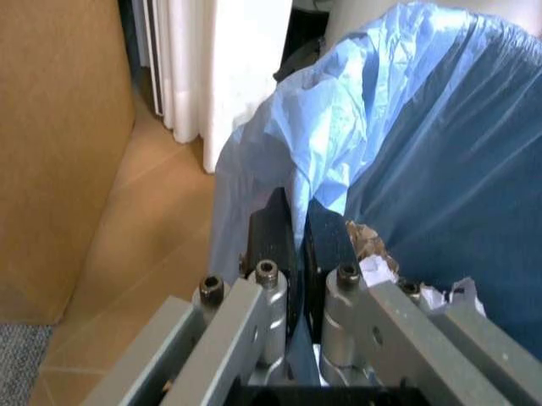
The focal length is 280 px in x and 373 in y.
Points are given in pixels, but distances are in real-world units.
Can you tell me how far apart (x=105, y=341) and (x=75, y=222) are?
13.0 centimetres

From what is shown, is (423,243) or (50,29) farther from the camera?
(50,29)

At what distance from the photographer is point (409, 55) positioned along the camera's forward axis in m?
0.130

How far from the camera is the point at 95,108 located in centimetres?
38.6

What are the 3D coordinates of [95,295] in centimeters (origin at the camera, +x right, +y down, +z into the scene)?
(-25.5, 10.0, 40.1)

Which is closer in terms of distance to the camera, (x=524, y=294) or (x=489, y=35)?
(x=489, y=35)

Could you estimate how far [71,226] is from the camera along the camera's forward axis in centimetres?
36.7

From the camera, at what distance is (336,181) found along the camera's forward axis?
0.422ft

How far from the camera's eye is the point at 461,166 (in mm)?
186

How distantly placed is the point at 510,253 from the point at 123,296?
0.453 meters

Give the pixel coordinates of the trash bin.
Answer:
[406, 136]

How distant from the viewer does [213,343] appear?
6.6 centimetres

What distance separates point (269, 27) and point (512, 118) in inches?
13.82

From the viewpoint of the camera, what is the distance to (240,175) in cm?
13.9

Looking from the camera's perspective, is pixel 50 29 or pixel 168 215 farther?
pixel 168 215

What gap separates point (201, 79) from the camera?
17.27 inches

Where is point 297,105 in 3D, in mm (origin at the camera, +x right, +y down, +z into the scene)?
(11, -28, 103)

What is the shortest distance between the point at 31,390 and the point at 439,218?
48.1 centimetres
